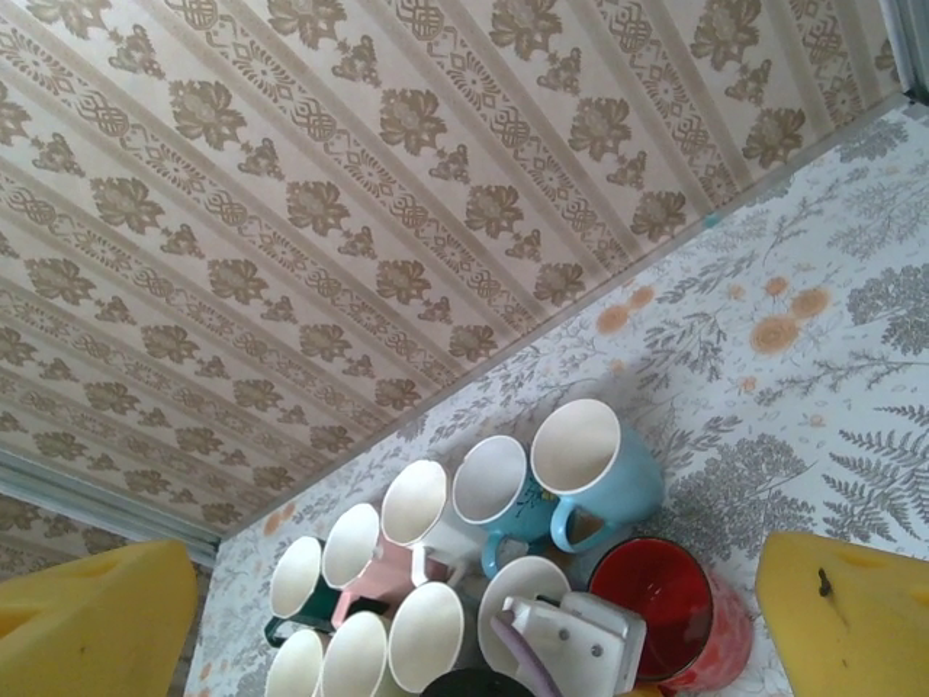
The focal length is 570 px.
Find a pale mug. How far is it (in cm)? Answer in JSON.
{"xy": [421, 522], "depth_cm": 54.9}
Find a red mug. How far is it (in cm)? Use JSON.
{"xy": [711, 625], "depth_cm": 34.2}
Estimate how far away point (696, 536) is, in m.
0.46
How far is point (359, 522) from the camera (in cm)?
57.8
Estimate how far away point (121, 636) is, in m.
0.08
